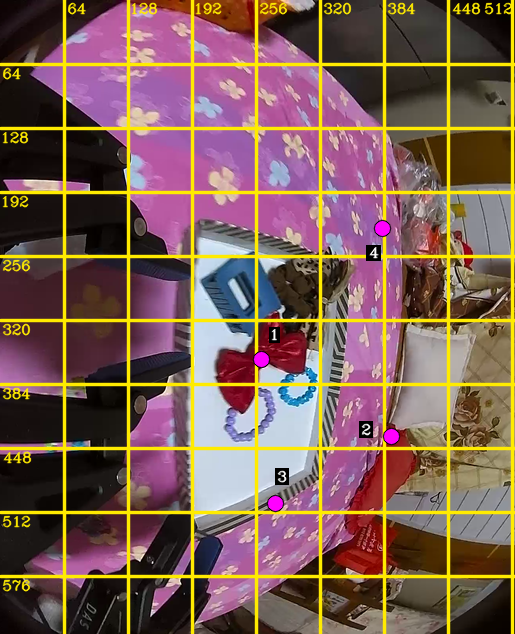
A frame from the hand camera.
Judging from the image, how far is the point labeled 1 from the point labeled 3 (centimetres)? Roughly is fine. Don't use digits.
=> twenty-two centimetres
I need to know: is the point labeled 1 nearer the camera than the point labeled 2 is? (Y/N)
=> Y
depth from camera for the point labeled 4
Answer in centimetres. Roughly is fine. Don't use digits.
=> fifty centimetres
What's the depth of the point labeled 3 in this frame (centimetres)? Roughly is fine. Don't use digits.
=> twenty-seven centimetres
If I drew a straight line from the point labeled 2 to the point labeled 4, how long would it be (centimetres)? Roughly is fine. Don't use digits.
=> sixty-nine centimetres
